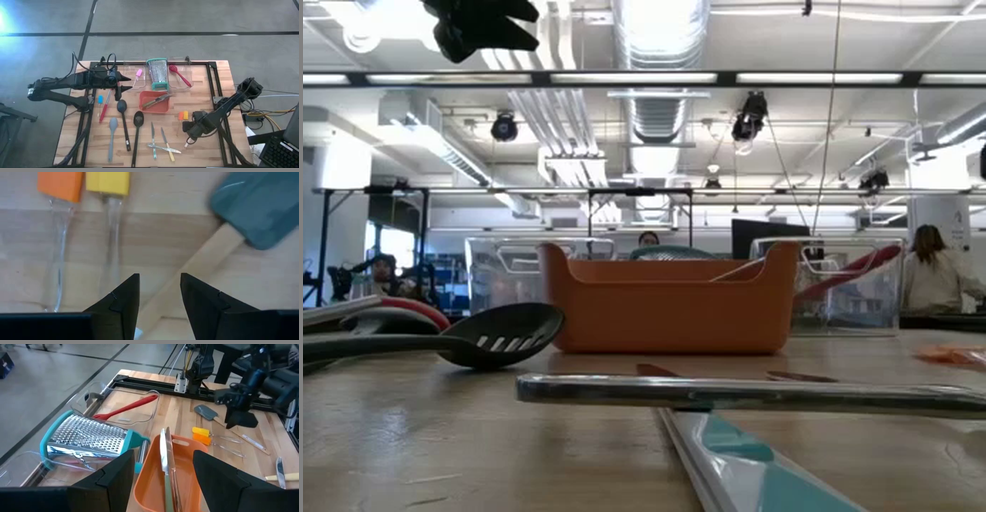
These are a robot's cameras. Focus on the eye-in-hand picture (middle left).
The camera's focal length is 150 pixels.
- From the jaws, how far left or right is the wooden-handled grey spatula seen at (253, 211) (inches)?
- Right by 2.4 inches
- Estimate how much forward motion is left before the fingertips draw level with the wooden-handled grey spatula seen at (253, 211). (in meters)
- 0.013 meters
